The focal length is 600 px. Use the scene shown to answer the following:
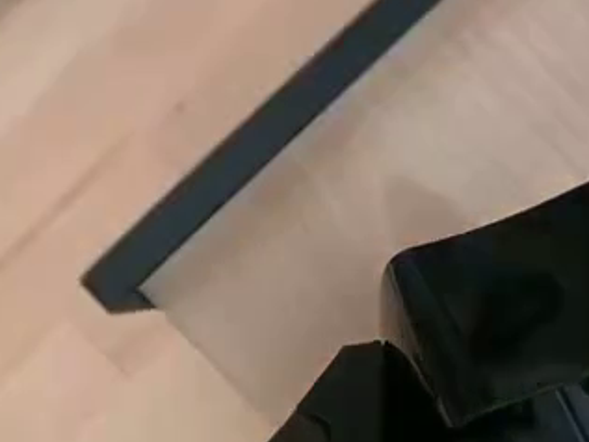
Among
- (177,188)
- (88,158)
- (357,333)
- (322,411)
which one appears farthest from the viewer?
(88,158)

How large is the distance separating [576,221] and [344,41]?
6.9 centimetres

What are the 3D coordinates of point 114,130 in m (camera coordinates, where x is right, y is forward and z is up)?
(-0.096, 0.326, 0.048)

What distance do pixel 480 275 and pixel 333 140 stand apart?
0.086m

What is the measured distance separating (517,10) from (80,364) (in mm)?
258

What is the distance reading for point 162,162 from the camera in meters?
0.323

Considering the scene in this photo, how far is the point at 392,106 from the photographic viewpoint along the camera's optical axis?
0.174 metres

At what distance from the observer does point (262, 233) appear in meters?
0.169

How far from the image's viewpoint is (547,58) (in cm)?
17.6

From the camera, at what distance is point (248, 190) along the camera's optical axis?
0.171 metres

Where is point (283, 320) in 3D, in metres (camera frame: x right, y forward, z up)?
(-0.003, 0.165, -0.027)

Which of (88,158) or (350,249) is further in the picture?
(88,158)

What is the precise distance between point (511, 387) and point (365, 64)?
9.1 centimetres

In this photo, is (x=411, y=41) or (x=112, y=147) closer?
(x=411, y=41)

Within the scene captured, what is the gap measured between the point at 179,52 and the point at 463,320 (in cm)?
28.2

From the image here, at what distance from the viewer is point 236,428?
303 mm

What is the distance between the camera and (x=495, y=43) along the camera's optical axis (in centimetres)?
17.6

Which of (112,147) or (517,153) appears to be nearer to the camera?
(517,153)

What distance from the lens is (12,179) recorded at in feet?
1.057

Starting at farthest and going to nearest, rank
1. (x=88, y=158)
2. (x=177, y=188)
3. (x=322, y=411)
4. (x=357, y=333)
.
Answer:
1. (x=88, y=158)
2. (x=357, y=333)
3. (x=177, y=188)
4. (x=322, y=411)

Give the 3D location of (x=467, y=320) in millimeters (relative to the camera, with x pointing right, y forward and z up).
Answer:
(25, 86, -14)

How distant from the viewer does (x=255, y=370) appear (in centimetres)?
16.4

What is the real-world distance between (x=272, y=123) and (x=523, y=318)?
0.253 ft
